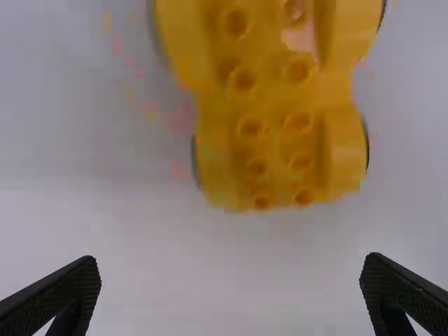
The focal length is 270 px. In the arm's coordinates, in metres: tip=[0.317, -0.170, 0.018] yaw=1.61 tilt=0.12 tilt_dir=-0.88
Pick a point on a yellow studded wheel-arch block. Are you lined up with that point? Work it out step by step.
Yellow studded wheel-arch block: at (264, 66)
Spot straight below the gripper: (240, 190)
Error right in the picture ≈ 0.009 m
Error up in the picture ≈ 0.064 m
Picture right, in the arm's axes = (cos(yaw), sin(yaw)) = (cos(1.61), sin(1.61)) = (-0.039, 0.999)
Picture up, in the arm's axes = (-sin(yaw), cos(yaw)) = (-0.999, -0.039)
Move = error right · picture right + error up · picture up = 0.009 · (-0.039, 0.999) + 0.064 · (-0.999, -0.039) = (-0.064, 0.006) m
Target = tip + move = (0.317, -0.170) + (-0.064, 0.006) = (0.253, -0.164) m
Distance to move = √((-0.064)² + 0.006²) = 0.064 m
Lined up (within 0.02 m)? 0.064 ≥ 0.02, so no
